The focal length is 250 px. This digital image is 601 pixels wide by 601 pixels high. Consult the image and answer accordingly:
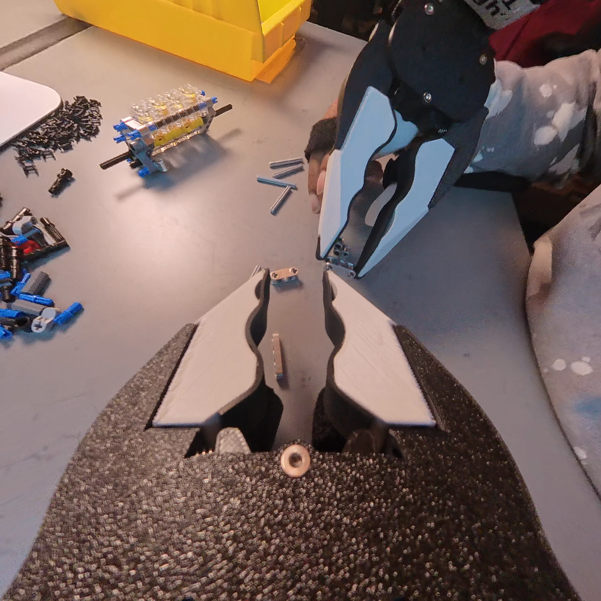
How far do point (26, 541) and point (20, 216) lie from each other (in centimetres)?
19.7

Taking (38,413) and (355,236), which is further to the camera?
(355,236)

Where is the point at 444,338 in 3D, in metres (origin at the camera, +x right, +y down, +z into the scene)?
(0.116, 0.030, 0.203)

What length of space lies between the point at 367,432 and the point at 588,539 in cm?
21.7

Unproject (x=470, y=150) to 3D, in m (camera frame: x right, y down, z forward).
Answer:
(0.113, -0.099, 0.167)

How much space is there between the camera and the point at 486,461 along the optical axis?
56 mm

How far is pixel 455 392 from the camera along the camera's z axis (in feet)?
0.233

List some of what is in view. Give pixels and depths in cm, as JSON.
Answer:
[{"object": "engine-block assembly", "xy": [169, 130], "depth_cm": 21.9}]

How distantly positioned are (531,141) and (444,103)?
0.203m

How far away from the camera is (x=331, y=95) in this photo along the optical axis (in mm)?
358

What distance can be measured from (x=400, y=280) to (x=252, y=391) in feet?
0.621

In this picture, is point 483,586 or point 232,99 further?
point 232,99

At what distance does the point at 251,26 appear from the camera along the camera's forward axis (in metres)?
0.278

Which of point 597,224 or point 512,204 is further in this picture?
point 512,204

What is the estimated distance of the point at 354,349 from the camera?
0.085 metres

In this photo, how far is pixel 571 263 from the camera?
209mm

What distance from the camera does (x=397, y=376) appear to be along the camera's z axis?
0.075m

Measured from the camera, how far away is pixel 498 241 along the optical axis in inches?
10.73
